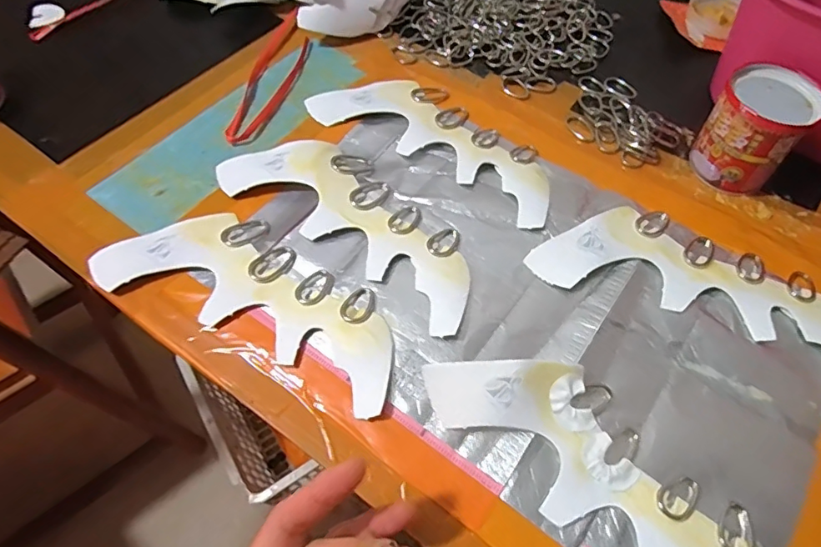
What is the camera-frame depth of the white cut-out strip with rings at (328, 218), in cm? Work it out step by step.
Edge pixels: (217, 165), (458, 330)
Real size parallel to the image plane ≈ 21.8 cm
Apparent size = √((458 − 217)² + (330 − 165)²) = 292 px
Focal length ≈ 500 px
Distance from the camera = focal length × real size ÷ apparent size = 500 × 21.8 ÷ 292 = 37.3 cm
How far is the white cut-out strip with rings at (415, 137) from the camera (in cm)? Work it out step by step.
Edge pixels: (310, 97), (546, 220)
Real size parallel to the image plane ≈ 22.5 cm
Apparent size = √((546 − 310)² + (220 − 97)²) = 266 px
Distance from the camera = focal length × real size ÷ apparent size = 500 × 22.5 ÷ 266 = 42.3 cm
